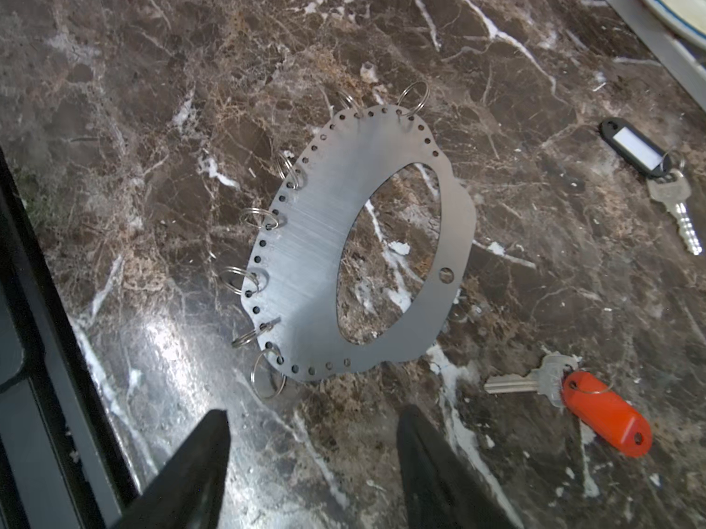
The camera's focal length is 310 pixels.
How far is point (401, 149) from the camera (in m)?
0.202
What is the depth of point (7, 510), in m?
0.148
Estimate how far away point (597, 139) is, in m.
0.211
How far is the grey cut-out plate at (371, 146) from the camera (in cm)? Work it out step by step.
Actual size ≈ 17.0 cm
Edge pixels: (305, 381), (420, 118)
Size in the image = sqrt((420 - 305)^2 + (381 - 118)^2) = 287 px
Depth = focal length * actual size / size in the image = 310 * 17.0 / 287 = 18.4 cm
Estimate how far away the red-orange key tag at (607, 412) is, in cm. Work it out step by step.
Actual size ≈ 2.1 cm
Edge pixels: (593, 430), (620, 397)
Size in the image = sqrt((620 - 593)^2 + (430 - 397)^2) = 43 px
Depth = focal length * actual size / size in the image = 310 * 2.1 / 43 = 15.1 cm
